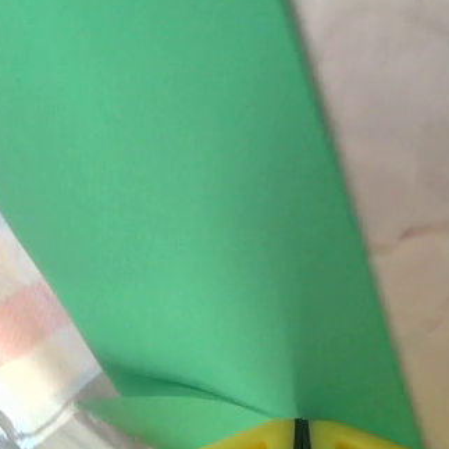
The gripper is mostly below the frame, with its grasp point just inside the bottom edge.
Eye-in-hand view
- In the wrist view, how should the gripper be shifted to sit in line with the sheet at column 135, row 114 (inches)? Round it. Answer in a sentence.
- For the TCP to aim directly at the sheet at column 135, row 114, the required in-plane correction is 1 in left and 2 in up.
